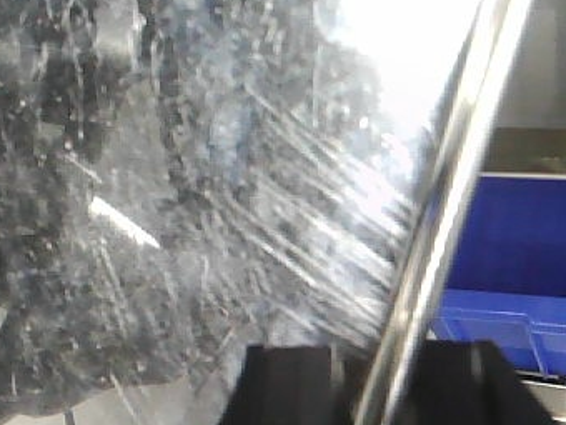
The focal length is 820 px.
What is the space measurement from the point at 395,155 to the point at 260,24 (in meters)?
0.030

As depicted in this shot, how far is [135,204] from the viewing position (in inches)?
5.66

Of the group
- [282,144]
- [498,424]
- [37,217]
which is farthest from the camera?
[37,217]

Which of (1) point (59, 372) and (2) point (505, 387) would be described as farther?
(1) point (59, 372)

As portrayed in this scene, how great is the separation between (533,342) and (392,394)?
1.964 ft

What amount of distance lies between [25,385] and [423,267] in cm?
7.2

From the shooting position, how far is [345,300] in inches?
4.94

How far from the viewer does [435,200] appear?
0.128 metres

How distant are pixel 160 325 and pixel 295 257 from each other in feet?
0.089

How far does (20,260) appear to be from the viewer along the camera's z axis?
15.9cm

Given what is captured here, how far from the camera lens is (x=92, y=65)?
0.521 feet

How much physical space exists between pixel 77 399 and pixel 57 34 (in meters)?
0.070

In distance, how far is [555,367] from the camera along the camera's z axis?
0.730 metres

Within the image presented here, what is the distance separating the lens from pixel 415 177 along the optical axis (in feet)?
0.406

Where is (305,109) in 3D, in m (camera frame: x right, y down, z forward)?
(0.003, -0.015, 0.121)

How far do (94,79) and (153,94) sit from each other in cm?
2.0

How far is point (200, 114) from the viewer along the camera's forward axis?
13.3cm

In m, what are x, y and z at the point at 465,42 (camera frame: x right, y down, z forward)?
(0.029, -0.027, 0.129)

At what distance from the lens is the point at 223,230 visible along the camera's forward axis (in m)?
0.130

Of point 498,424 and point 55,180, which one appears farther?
point 55,180

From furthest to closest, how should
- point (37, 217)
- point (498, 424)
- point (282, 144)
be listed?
point (37, 217) → point (282, 144) → point (498, 424)

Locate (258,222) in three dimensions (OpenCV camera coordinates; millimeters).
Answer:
(-3, 1, 126)
